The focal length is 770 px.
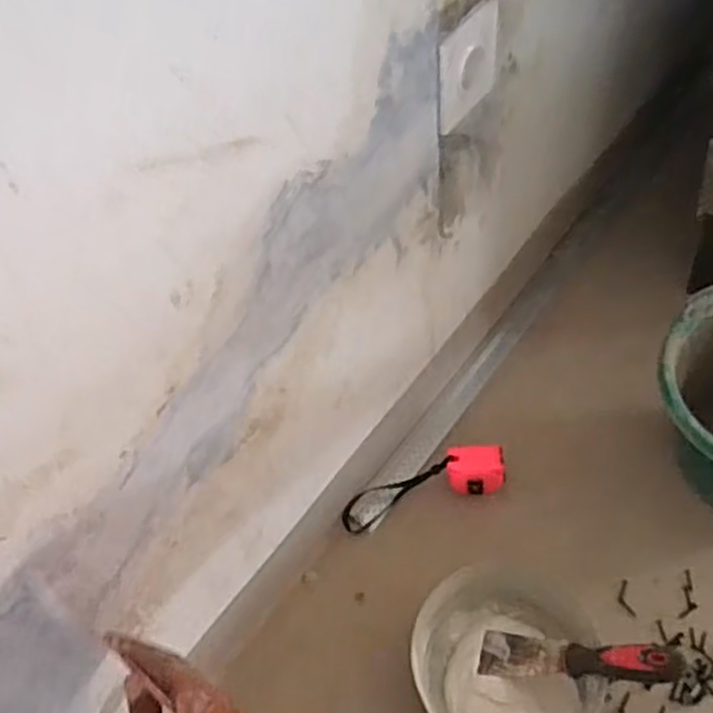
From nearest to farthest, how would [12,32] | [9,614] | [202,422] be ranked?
[12,32] < [9,614] < [202,422]

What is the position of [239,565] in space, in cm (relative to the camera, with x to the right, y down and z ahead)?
(-11.5, 20.7, 75.9)

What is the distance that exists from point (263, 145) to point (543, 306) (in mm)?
711

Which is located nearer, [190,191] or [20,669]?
[190,191]

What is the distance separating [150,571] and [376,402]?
0.319m

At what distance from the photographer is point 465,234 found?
2.810 feet

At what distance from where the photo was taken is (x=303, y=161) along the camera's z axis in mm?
547

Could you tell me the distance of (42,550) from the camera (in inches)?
19.85

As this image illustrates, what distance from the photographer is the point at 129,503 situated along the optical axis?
1.832ft

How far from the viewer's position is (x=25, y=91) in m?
0.352

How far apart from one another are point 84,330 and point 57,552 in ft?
0.557

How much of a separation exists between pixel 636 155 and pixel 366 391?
706 millimetres

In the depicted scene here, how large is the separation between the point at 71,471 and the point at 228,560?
10.92 inches

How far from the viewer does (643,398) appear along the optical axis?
1.031 metres

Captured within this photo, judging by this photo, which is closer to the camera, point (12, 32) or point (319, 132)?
point (12, 32)

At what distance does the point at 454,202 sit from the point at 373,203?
161mm

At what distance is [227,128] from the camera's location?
0.471 m

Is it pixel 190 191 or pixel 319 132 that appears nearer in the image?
pixel 190 191

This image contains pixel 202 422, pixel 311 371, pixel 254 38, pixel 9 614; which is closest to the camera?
pixel 254 38

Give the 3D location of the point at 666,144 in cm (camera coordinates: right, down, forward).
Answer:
(48.8, -33.4, 121.6)

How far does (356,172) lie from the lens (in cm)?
61.3

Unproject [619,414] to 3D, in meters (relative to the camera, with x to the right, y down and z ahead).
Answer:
(0.350, 0.078, 1.021)

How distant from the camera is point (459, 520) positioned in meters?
0.923
